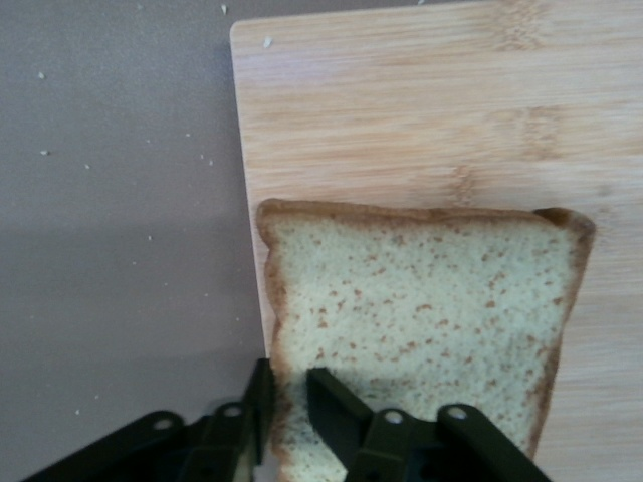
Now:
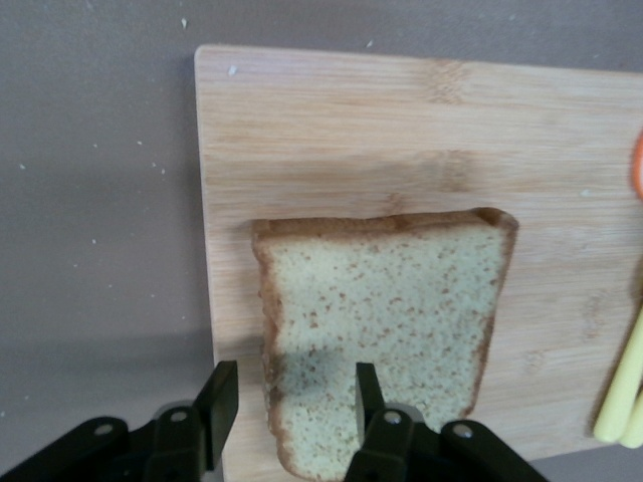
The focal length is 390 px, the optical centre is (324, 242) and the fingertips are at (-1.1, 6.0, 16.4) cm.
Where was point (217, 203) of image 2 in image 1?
[260, 187]
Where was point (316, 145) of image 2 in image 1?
[364, 115]
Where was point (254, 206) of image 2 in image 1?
[300, 189]
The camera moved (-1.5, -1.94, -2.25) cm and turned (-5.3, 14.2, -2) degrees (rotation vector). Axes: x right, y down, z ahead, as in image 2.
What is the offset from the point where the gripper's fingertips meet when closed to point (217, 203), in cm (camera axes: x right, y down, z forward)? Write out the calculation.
Same point in image 1: (260, 187)
Lens distortion: small
Without the rotation = (260, 187) rotated by (5.3, -14.2, 2) degrees = (155, 139)
Disparity in y = 139 − 203 = -64 px
Pixels from centre = 139 − 242 = -103 px
Depth = (focal length × move down − pixels from centre × move ahead) / disparity = (390 × (-1.94) − (-103) × (-2.25)) / (-64) = (-756.6 − 231.75) / (-64) = -988.35 / (-64) = 15.4 cm
Right of the camera = (x − centre x) × depth / focal length = (217 − 324) × 15.4 / 390 = -4.2 cm
Down from the camera = (y − centre y) × depth / focal length = (203 − 242) × 15.4 / 390 = -1.5 cm
From the fingertips = (right, down, depth) − fingertips = (-4.2, -1.5, 15.4) − (-1.1, 6.0, 16.4) = (-3.1, -7.5, -1.0) cm
Between the fingers? no
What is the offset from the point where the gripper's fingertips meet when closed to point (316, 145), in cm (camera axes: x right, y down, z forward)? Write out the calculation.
Same point in image 1: (364, 115)
Lens distortion: small
Without the rotation = (364, 115) rotated by (5.3, -14.2, 2) degrees = (272, 73)
Disparity in y = 73 − 145 = -72 px
Pixels from centre = 73 − 242 = -169 px
Depth = (focal length × move down − pixels from centre × move ahead) / disparity = (390 × (-1.94) − (-169) × (-2.25)) / (-72) = (-756.6 − 380.25) / (-72) = -1136.85 / (-72) = 15.8 cm
Right of the camera = (x − centre x) × depth / focal length = (316 − 324) × 15.8 / 390 = -0.3 cm
Down from the camera = (y − centre y) × depth / focal length = (145 − 242) × 15.8 / 390 = -3.9 cm
From the fingertips = (right, down, depth) − fingertips = (-0.3, -3.9, 15.8) − (-1.1, 6.0, 16.4) = (0.8, -9.9, -0.6) cm
Between the fingers? no
